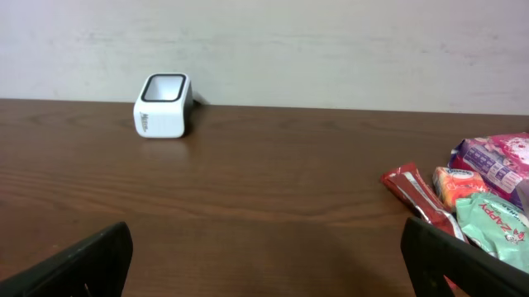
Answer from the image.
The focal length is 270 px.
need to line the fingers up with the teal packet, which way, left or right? Right.
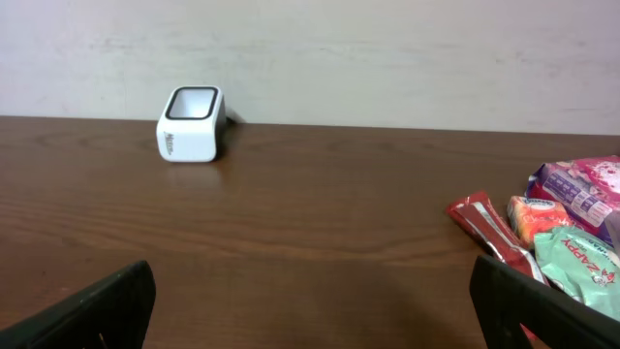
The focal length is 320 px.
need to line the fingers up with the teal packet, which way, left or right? Right.
